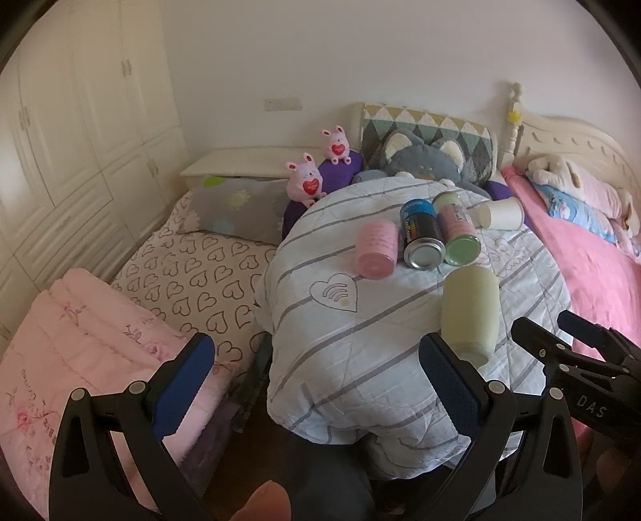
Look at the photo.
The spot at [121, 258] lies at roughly 1370 mm from the camera.
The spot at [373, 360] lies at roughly 257 mm from the camera.
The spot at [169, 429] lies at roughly 61 mm from the camera.
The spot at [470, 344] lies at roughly 204 mm from the camera.
